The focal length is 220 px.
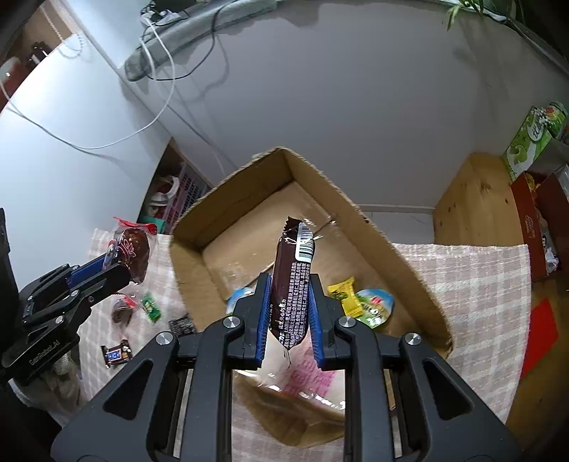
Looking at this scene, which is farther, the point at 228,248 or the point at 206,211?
the point at 228,248

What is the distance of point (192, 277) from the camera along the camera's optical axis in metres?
0.214

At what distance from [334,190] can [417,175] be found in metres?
0.616

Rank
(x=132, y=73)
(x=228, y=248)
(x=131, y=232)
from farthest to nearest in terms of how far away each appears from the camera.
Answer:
(x=132, y=73)
(x=228, y=248)
(x=131, y=232)

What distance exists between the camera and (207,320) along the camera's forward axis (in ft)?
0.606

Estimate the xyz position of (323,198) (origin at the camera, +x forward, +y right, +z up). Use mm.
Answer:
(222, 39, 26)

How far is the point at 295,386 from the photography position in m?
0.125

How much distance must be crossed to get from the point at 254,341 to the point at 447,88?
56.5cm

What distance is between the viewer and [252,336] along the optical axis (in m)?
0.071

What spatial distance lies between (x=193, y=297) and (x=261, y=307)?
13.7cm

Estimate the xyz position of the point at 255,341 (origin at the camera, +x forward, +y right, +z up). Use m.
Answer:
(0.069, -0.011, -0.041)

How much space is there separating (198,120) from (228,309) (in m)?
0.551

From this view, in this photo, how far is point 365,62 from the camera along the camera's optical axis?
0.332 metres

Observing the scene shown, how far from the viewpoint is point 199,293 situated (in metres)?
0.205

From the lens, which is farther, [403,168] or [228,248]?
[403,168]

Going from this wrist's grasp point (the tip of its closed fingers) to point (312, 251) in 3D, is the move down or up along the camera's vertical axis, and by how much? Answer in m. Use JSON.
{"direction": "up", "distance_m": 0.023}

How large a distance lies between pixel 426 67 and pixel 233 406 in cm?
65.0

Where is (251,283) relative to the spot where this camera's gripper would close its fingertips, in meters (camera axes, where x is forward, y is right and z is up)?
(0.101, -0.038, -0.028)

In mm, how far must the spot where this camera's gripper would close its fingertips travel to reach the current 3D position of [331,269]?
99

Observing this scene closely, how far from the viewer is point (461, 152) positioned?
48.0 centimetres

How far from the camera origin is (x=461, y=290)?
0.172 metres

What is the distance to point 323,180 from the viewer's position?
0.194 m

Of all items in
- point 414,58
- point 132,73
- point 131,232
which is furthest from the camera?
point 132,73

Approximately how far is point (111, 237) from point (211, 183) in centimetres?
59.5

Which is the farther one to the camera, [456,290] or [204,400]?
[456,290]

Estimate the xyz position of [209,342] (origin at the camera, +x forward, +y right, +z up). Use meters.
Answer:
(0.064, -0.026, -0.040)

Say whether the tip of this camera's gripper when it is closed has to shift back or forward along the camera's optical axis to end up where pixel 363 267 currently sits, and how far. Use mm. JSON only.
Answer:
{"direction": "forward", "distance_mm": 79}
